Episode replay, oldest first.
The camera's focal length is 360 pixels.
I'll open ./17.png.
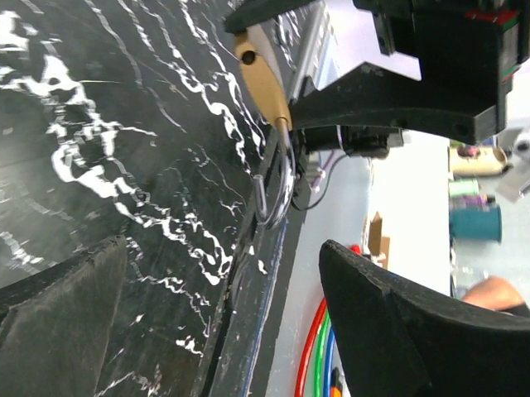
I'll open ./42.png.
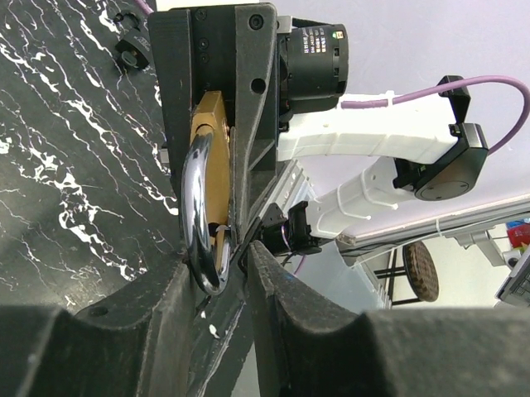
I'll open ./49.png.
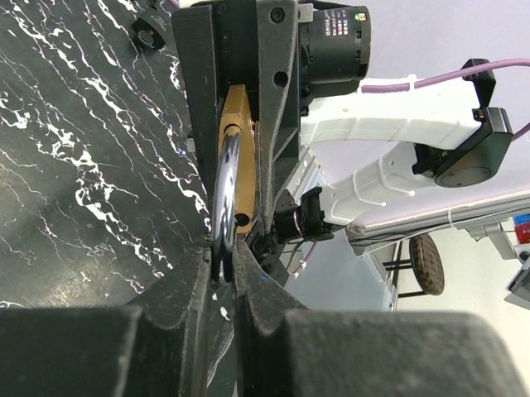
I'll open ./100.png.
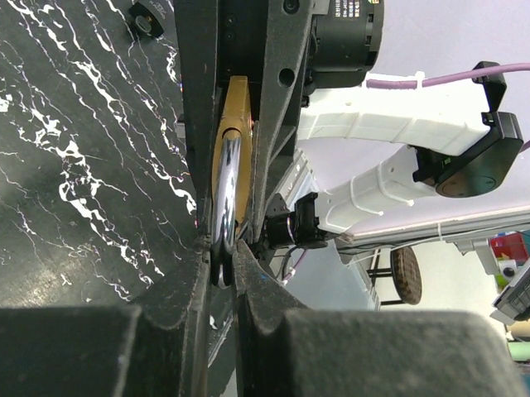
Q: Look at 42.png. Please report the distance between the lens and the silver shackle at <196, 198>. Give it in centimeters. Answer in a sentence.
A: Looking through the camera, the silver shackle at <196, 198> is about 11.8cm away.
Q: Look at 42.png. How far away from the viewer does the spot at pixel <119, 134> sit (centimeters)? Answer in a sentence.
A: By my estimate, the spot at pixel <119, 134> is 52.4cm from the camera.
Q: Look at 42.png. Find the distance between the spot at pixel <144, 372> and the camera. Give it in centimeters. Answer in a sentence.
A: The distance between the lens and the spot at pixel <144, 372> is 5.8cm.
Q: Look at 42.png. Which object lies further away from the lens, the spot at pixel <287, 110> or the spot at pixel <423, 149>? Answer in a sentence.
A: Of the spot at pixel <287, 110> and the spot at pixel <423, 149>, the one with the larger depth is the spot at pixel <423, 149>.
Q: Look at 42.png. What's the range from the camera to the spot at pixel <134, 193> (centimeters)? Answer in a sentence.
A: From the lens, the spot at pixel <134, 193> is about 51.4cm away.
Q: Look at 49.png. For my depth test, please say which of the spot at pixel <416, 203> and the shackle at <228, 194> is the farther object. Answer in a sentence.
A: Of the spot at pixel <416, 203> and the shackle at <228, 194>, the more distant from the viewpoint is the spot at pixel <416, 203>.
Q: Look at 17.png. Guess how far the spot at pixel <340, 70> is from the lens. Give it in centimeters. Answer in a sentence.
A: Relative to the camera, the spot at pixel <340, 70> sits at a depth of 77.6cm.
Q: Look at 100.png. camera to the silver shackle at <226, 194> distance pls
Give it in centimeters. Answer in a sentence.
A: The silver shackle at <226, 194> lies at roughly 13.3cm from the camera.
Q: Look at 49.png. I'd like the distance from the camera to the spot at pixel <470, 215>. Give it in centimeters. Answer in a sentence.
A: From where the picture was taken, the spot at pixel <470, 215> is about 85.5cm away.
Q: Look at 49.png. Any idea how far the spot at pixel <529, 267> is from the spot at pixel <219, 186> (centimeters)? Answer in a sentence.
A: The estimated distance from the spot at pixel <219, 186> to the spot at pixel <529, 267> is 86.0cm.
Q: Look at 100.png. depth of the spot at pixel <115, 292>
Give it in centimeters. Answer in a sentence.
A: The z-distance from the camera to the spot at pixel <115, 292> is 40.7cm.
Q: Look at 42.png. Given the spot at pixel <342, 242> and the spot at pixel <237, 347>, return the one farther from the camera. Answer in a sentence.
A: Given the spot at pixel <342, 242> and the spot at pixel <237, 347>, the farther one from the lens is the spot at pixel <342, 242>.
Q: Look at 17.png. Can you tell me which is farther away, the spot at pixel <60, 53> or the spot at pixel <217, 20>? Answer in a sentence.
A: Given the spot at pixel <60, 53> and the spot at pixel <217, 20>, the farther one from the lens is the spot at pixel <217, 20>.
